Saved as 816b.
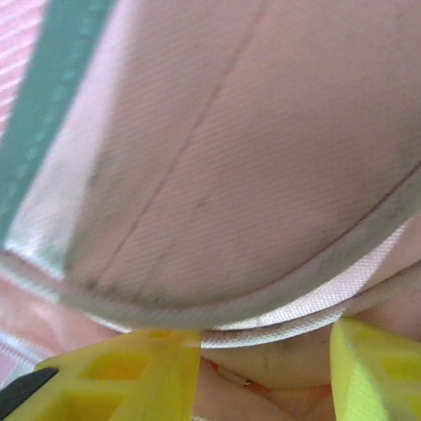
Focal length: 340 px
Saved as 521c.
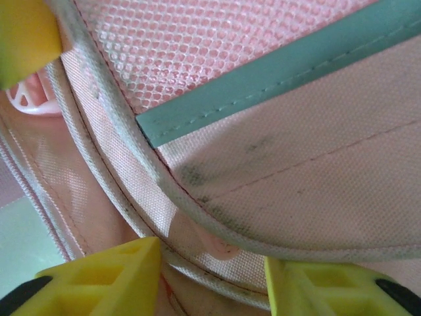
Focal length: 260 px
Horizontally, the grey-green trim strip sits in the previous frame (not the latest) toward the left.
